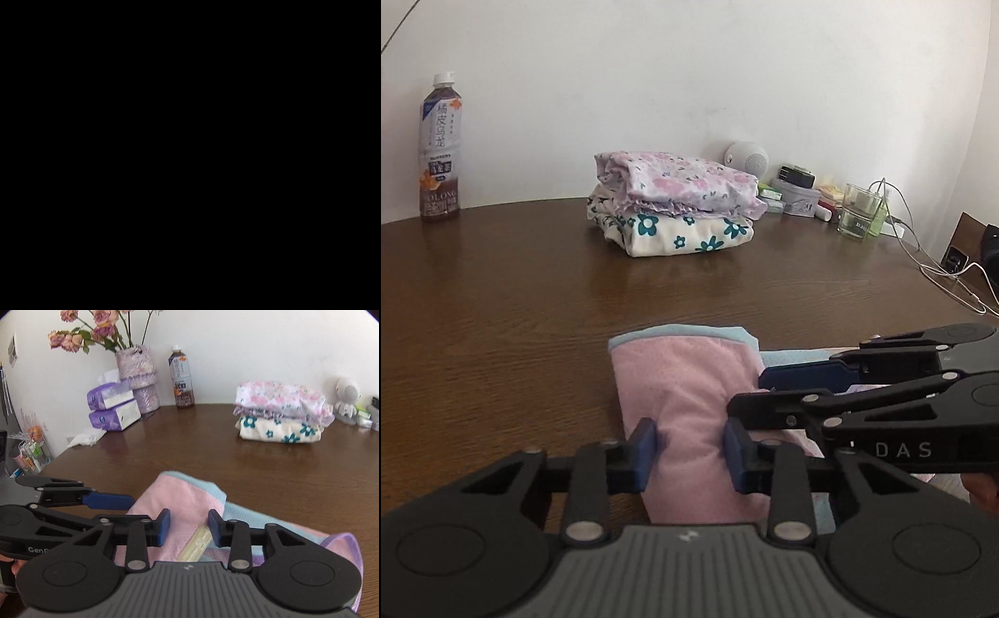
**How much larger is the depth of the spot at (x=281, y=489) than that of the spot at (x=321, y=519)?**
52 millimeters

**From where this photo was taken, how far away is the cream label at (x=196, y=543)?**
146 millimeters

**Compute the depth of the spot at (x=178, y=479) in camera coordinates.**
194 millimeters

**Which lies at the greater depth: the spot at (x=274, y=376) or the spot at (x=327, y=487)?**
the spot at (x=274, y=376)

**From the spot at (x=321, y=519), how far is the cream label at (x=196, y=543)?**
149 millimeters

**Now find how far the spot at (x=178, y=479) is from the spot at (x=327, y=487).**
208 millimeters

**From the camera's point of view, which is nearer: the spot at (x=204, y=493) or the spot at (x=227, y=544)?**
the spot at (x=227, y=544)

**If you measured straight from the spot at (x=227, y=544) to the spot at (x=204, y=493) with a ruler, what would you get?**
91 millimeters

